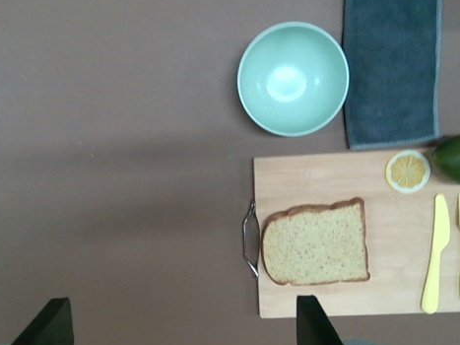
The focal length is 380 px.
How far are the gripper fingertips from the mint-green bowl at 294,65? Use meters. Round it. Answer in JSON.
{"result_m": 0.39}
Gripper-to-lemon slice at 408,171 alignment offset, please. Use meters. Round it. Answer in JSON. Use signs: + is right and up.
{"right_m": 0.28, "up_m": 0.01}
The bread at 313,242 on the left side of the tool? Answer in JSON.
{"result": false}
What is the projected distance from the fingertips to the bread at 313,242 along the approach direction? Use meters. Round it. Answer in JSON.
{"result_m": 0.35}
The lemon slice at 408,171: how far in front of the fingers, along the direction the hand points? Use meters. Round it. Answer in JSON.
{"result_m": 0.34}
